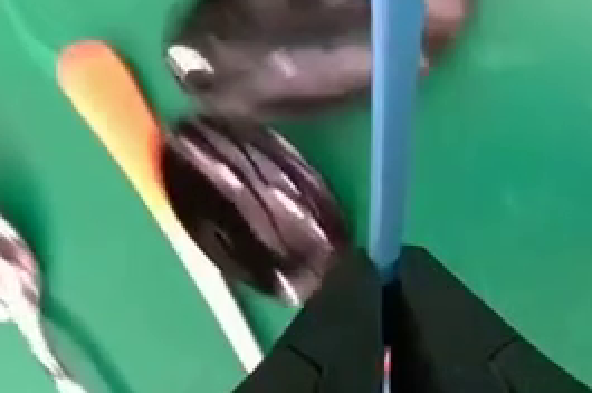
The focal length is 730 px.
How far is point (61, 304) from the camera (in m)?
0.20
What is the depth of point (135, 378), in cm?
19.6
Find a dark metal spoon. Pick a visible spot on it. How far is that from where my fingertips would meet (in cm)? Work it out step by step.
Where the fingertips would meet: pixel (364, 284), depth ≈ 10.9 cm
Dark metal spoon: pixel (253, 202), depth ≈ 16.4 cm
Forward = object depth − fingertip depth = 16.4 − 10.9 = 5.5 cm
Right of the fingertips ≈ -2.0 cm
Down from the fingertips ≈ -0.9 cm
Total distance = √(forward² + right² + down²) = √(5.5² + (-2.0)² + (-0.9)²) = 5.9 cm
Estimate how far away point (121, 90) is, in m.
0.18
